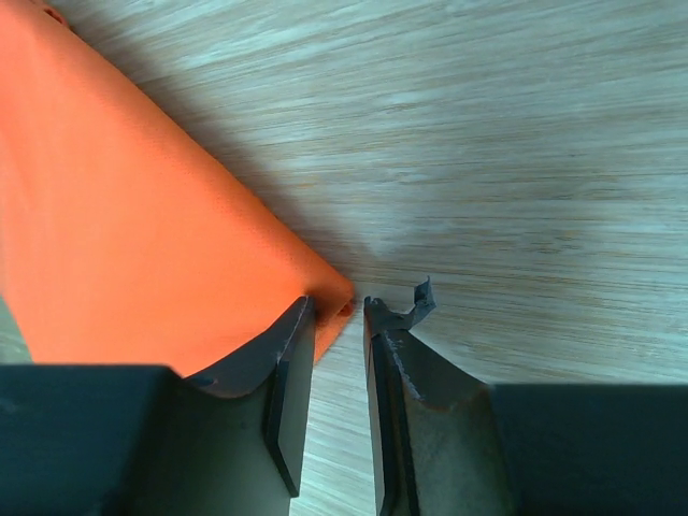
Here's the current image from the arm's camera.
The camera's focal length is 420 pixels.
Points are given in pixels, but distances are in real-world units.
The Euclidean distance from the spot at pixel (63,281) to the spot at pixel (573,307) measures 245 mm.
Between the spot at pixel (463,296) and the spot at pixel (186,369), the lens is nearest to the spot at pixel (463,296).
From the lens, the spot at pixel (100,97) is about 165 mm away.
The depth of the spot at pixel (214,332) minus the depth of the spot at pixel (573,307) comes out to 64 mm.
From where the picture was taken, the spot at pixel (63,281) is about 229 mm away.
In this image, the depth of the spot at pixel (234,281) is roughly 167 mm.
The direct distance between the spot at pixel (100,97) and the spot at pixel (214,332) works out to 105 mm.
